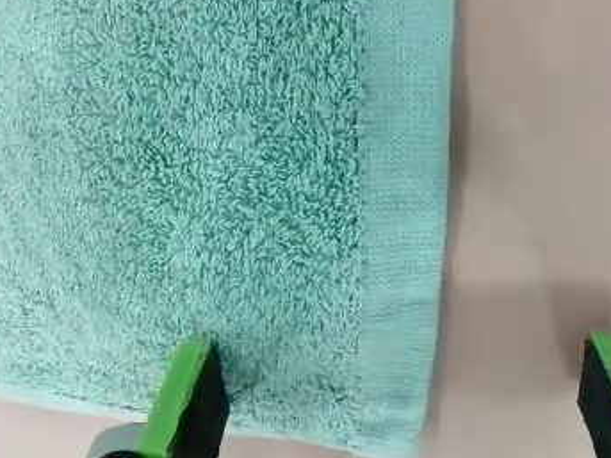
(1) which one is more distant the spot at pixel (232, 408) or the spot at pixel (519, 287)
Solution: The spot at pixel (232, 408)
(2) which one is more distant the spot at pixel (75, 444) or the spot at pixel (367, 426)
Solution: The spot at pixel (75, 444)
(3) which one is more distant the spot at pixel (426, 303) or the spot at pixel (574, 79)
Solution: The spot at pixel (426, 303)
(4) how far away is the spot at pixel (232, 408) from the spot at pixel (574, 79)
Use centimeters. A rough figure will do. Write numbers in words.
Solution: Twelve centimetres
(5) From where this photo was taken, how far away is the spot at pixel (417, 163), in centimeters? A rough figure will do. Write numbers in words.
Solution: Thirteen centimetres
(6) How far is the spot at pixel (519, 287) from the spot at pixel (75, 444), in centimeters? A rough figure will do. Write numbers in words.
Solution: Fourteen centimetres
